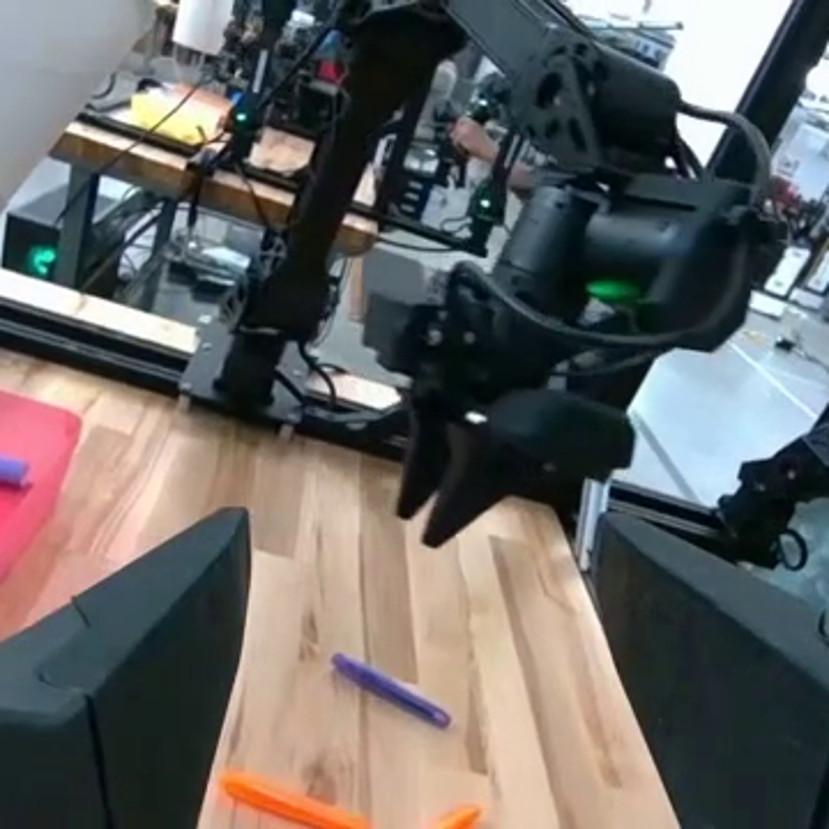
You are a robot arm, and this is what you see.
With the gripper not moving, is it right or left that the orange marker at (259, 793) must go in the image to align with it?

right

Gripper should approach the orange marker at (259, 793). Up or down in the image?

down

